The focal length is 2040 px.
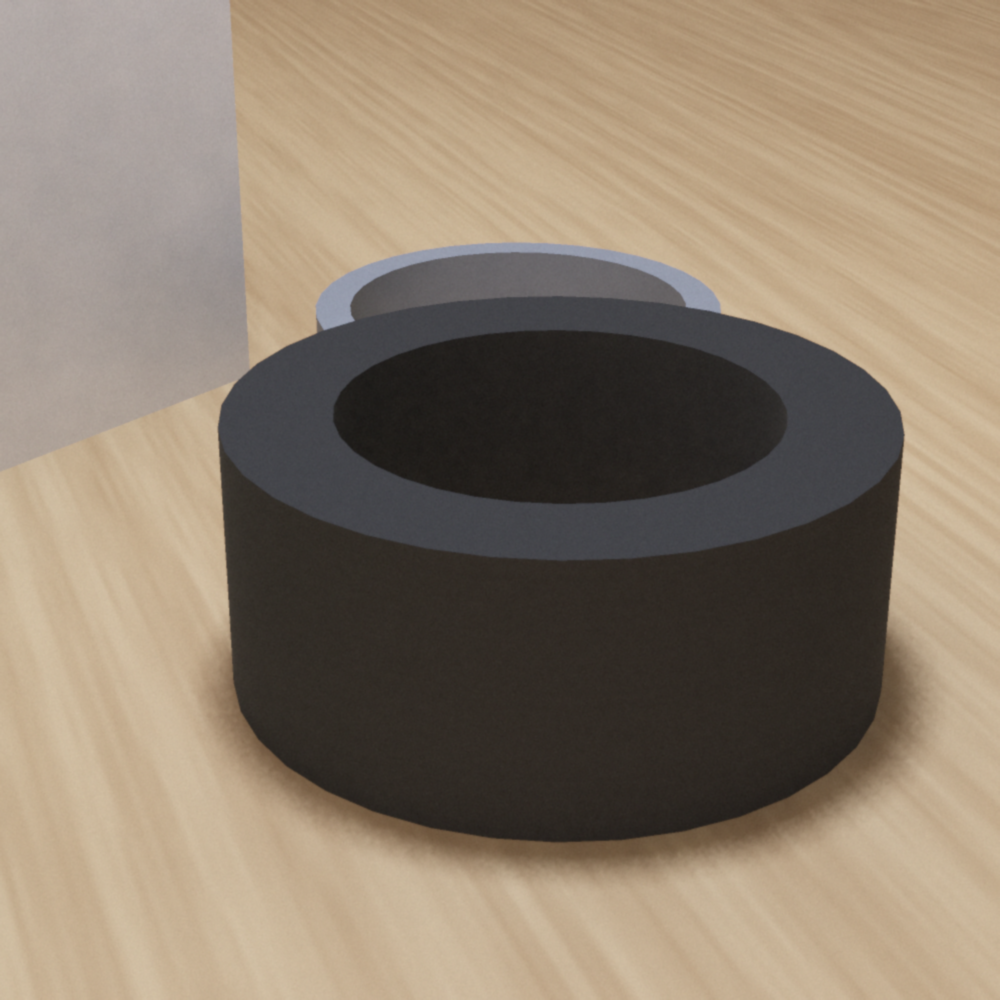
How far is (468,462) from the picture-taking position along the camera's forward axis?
0.383 meters

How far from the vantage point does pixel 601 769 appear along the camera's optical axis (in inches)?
12.00

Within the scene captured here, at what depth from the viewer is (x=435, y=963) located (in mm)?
283

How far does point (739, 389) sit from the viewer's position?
36.1 cm

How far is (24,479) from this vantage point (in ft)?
1.416

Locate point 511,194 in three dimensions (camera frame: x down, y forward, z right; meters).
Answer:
(-0.094, 0.624, 0.004)

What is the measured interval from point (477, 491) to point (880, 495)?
0.094 m

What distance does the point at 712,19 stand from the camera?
0.859 meters

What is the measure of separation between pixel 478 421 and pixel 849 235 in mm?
239

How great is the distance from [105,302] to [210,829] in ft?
0.548

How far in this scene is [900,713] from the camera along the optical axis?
0.345 metres

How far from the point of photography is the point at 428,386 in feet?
1.220

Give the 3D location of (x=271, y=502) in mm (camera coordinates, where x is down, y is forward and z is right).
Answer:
(0, 310, -35)

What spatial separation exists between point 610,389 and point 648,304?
2.1 cm

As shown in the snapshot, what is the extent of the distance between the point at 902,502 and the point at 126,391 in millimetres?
173

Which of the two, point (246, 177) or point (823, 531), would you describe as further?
point (246, 177)

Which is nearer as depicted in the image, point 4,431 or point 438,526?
point 438,526

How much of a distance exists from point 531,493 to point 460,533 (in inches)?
3.65

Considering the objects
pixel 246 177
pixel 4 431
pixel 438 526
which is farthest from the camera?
pixel 246 177

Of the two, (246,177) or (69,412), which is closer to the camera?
(69,412)

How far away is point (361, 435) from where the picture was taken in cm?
36.0

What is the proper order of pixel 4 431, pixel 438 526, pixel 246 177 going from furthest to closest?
pixel 246 177, pixel 4 431, pixel 438 526

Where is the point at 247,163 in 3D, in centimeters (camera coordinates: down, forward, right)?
(-10.8, 65.5, -8.1)
